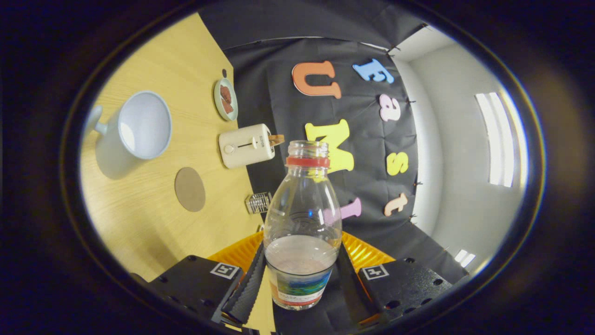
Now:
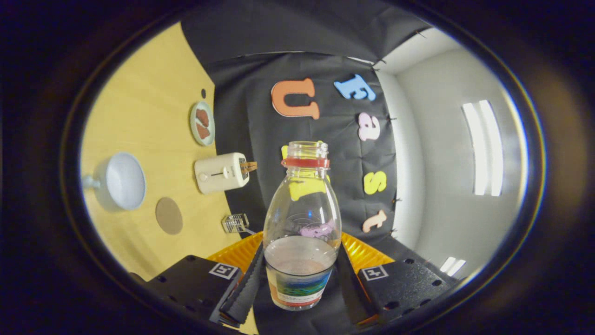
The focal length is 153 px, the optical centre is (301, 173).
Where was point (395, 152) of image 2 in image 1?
[416, 134]
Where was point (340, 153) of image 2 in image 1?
[363, 132]
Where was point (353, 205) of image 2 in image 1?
[375, 187]
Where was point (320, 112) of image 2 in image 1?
[341, 92]
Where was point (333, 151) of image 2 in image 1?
[356, 131]
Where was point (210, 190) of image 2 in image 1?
[235, 164]
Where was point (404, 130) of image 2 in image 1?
[423, 113]
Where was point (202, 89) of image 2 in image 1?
[223, 69]
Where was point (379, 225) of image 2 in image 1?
[400, 209]
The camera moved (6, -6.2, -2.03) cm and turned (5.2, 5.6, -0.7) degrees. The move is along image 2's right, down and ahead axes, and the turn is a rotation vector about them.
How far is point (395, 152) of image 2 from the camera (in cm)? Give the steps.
Match in image 1: (416, 134)
Lens distortion: too large to triangulate
Estimated depth ~ 121.5 cm
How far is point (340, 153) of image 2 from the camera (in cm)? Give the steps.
Match in image 1: (363, 132)
Lens distortion: too large to triangulate
Estimated depth ~ 100.4 cm
